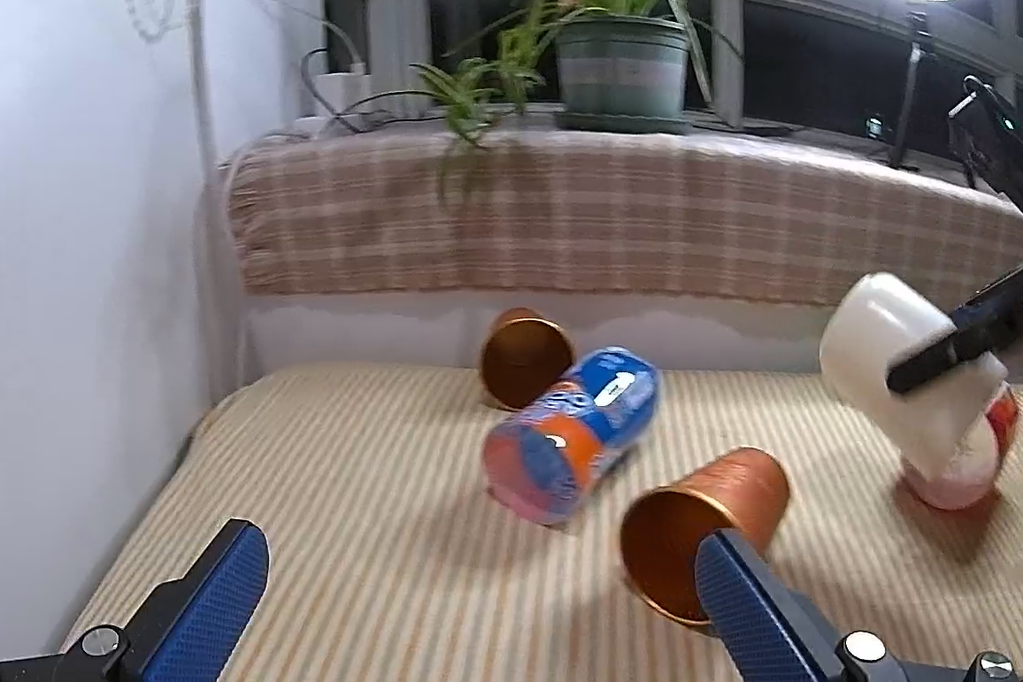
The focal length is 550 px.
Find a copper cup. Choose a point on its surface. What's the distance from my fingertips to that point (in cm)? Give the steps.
Where the fingertips would meet: pixel (474, 521), depth ≈ 13.1 cm
Copper cup: pixel (525, 356), depth ≈ 39.8 cm
Ahead = object depth - fingertip depth = 39.8 - 13.1 = 26.7 cm
Right of the fingertips ≈ 3.6 cm
Down from the fingertips ≈ -5.2 cm
Distance = sqrt(ahead^2 + right^2 + down^2) = sqrt(26.7^2 + 3.6^2 + (-5.2)^2) = 27.4 cm
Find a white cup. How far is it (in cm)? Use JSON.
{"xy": [883, 319], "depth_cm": 19.9}
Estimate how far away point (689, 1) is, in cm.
87.5
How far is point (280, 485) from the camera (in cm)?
33.7
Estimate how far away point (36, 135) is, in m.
0.232
